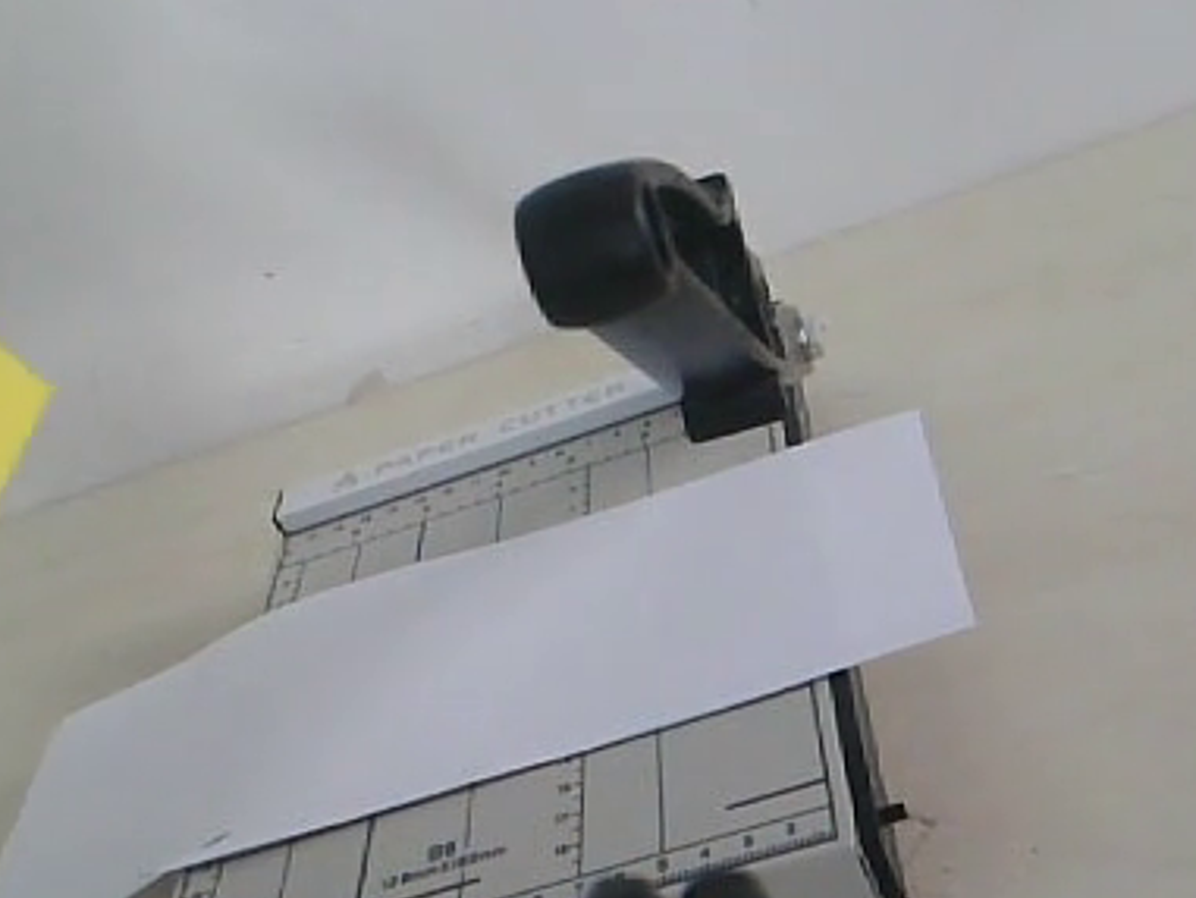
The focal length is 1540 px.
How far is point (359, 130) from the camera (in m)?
0.589
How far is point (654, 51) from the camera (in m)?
0.575
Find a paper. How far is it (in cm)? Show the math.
Pixel: (403, 686)
Edge pixels: (14, 833), (940, 505)
Size in the image = √((940 - 14)² + (833 - 505)²) = 982 px
Real size ≈ 27.9 cm
Distance from the camera = focal length × real size / size in the image = 1540 × 27.9 / 982 = 43.8 cm
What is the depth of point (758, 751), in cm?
35.8
